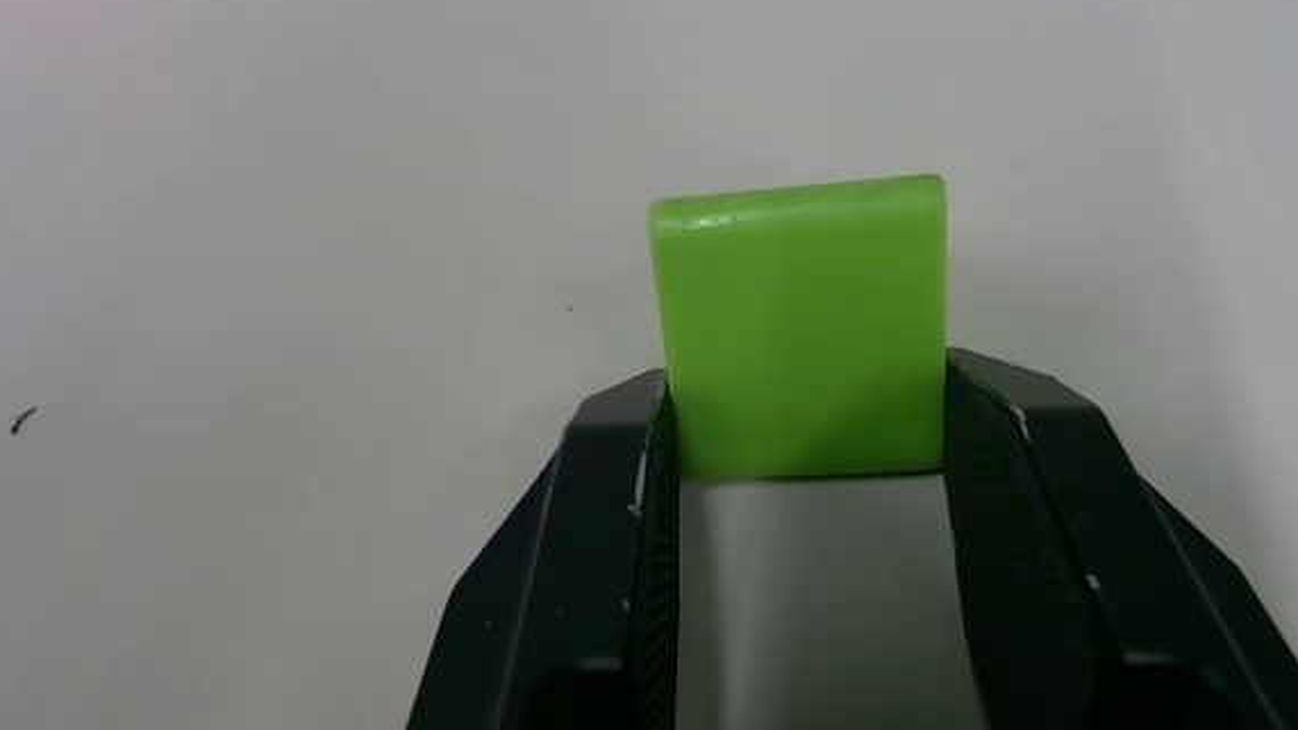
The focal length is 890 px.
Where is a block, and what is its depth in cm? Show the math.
Location: (803, 324)
Edges: (796, 187), (812, 477)
Apparent size = √((812 - 796)² + (477 - 187)²) = 290 px
Real size ≈ 3.1 cm
Depth = focal length × real size / apparent size = 890 × 3.1 / 290 = 9.5 cm
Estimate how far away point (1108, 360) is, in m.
0.101
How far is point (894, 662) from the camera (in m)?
0.084
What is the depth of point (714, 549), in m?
0.093
